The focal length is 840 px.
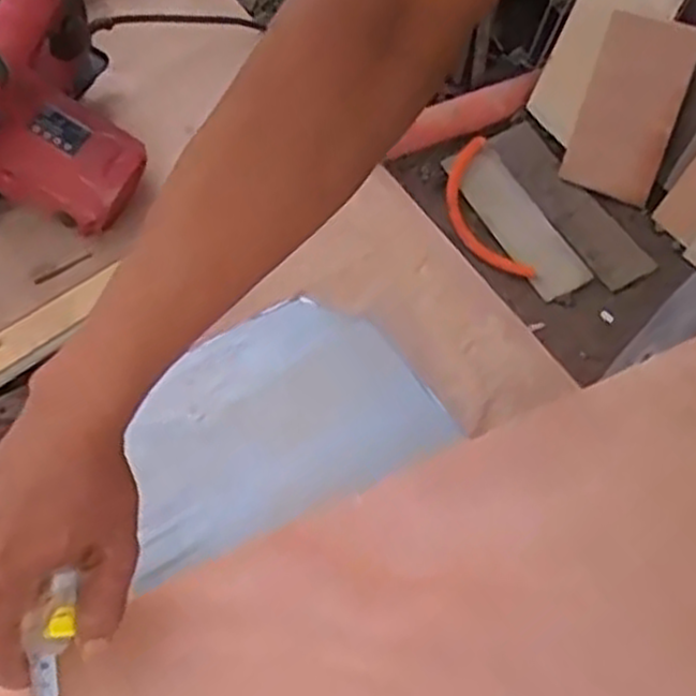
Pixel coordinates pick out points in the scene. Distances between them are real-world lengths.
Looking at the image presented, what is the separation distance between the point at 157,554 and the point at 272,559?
0.079m

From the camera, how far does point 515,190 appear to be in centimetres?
145.9

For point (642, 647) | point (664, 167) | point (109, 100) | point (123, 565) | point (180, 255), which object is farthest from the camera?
point (664, 167)

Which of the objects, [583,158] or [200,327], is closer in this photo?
[200,327]

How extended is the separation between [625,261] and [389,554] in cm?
105.8

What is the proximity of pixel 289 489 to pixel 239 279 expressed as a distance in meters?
0.207

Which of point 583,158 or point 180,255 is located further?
point 583,158

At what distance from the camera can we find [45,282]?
0.698 m

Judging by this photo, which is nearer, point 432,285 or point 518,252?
point 432,285

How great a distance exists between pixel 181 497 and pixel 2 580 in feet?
0.548

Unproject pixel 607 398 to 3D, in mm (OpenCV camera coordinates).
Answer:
(171, 33, 548)

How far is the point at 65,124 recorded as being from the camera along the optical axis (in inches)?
26.28

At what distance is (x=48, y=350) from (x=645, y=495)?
42.6cm

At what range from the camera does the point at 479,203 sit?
57.02 inches

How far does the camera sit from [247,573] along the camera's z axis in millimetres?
503

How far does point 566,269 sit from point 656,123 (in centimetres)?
28.5

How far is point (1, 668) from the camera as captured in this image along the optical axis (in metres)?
0.416

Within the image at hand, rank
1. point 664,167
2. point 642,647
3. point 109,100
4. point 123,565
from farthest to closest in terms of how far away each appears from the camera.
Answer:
point 664,167, point 109,100, point 642,647, point 123,565

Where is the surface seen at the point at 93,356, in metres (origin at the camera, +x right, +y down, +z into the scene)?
(-0.117, 0.004, 0.389)

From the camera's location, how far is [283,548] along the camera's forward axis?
510mm

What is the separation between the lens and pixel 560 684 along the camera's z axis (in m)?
0.460

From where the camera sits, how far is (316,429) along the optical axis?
1.908 ft

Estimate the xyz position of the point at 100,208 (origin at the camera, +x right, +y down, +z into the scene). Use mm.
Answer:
(-199, -112, 676)
